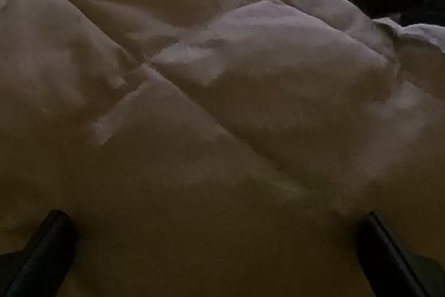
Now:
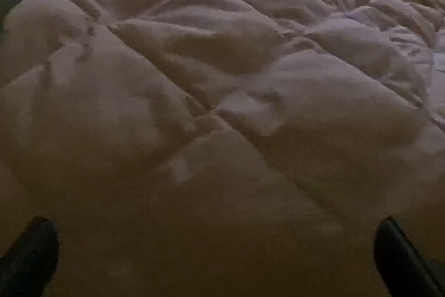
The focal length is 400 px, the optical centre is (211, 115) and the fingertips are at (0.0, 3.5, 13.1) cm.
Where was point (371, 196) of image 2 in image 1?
[340, 155]
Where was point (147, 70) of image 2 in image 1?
[73, 17]
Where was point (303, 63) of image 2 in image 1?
[256, 12]
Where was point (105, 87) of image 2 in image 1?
[25, 37]
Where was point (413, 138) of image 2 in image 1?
[386, 92]
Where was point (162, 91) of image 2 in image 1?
[89, 40]
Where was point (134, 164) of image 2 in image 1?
[54, 121]
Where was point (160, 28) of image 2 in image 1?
out of view
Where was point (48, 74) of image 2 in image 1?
out of view
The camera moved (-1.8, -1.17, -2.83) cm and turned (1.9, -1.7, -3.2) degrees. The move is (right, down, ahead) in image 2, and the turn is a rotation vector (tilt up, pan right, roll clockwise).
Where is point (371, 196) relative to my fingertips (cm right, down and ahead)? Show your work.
Same point in image 1: (340, 155)
Lens distortion: too large to triangulate
Depth ~ 14.0 cm
Right of the camera ~ 6.0 cm
Down from the camera ~ 3.1 cm
From the fingertips = (right, down, depth) - fingertips = (6.0, 3.1, 14.0) - (0.0, 3.5, 13.1) = (6.0, -0.4, 0.9) cm
If I closed now, would that point be between the fingertips? no
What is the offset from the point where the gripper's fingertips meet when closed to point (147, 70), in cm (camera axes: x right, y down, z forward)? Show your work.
Same point in image 1: (73, 17)
Lens distortion: too large to triangulate
Depth ~ 15.9 cm
Right of the camera = (x - centre x) * depth / focal length = (147 - 211) * 15.9 / 400 = -2.5 cm
Down from the camera = (y - centre y) * depth / focal length = (70 - 115) * 15.9 / 400 = -1.8 cm
From the fingertips = (right, down, depth) - fingertips = (-2.5, -1.8, 15.9) - (0.0, 3.5, 13.1) = (-2.5, -5.3, 2.8) cm
If I closed now, would that point be between the fingertips? no
